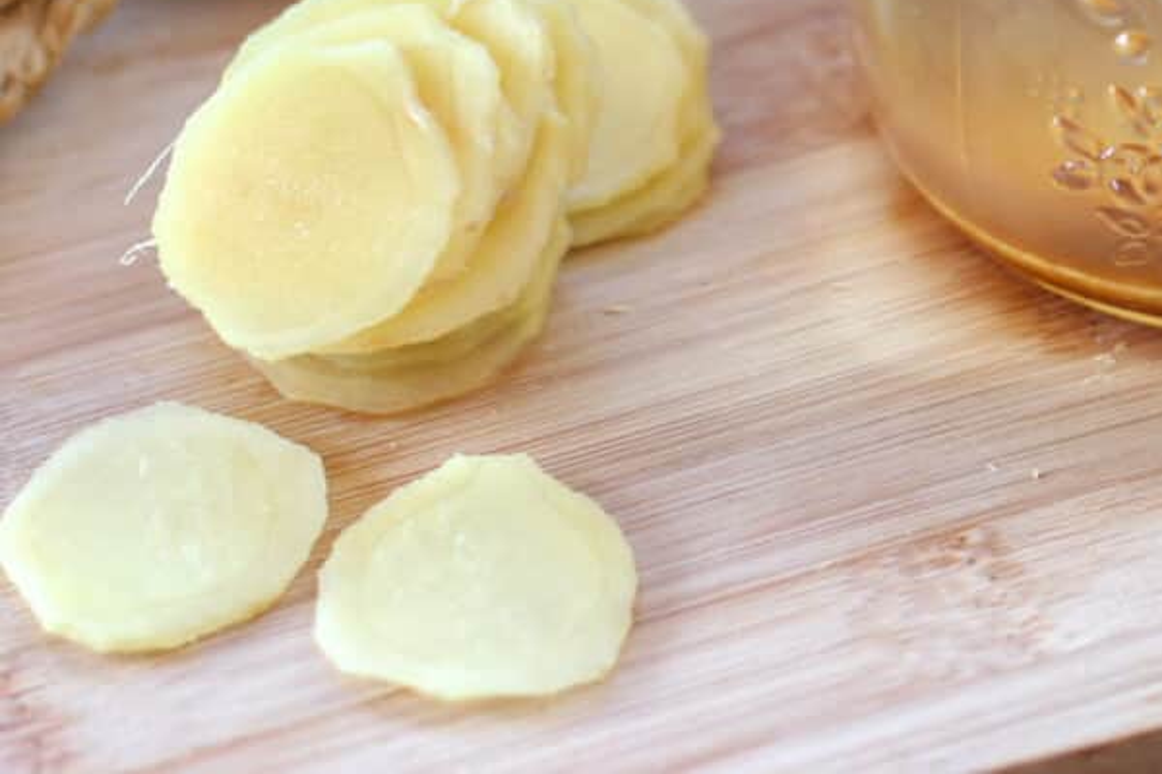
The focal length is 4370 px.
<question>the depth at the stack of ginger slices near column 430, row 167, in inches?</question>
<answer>14.2 in.</answer>
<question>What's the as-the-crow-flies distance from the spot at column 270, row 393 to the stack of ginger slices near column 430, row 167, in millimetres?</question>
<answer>29 mm.</answer>
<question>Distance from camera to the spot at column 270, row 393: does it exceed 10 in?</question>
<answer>Yes.</answer>
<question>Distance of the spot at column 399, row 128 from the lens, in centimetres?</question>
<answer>36.1 cm.</answer>
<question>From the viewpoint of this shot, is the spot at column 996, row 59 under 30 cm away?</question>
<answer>No.</answer>
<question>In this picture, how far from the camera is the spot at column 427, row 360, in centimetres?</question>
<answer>37.1 cm.</answer>
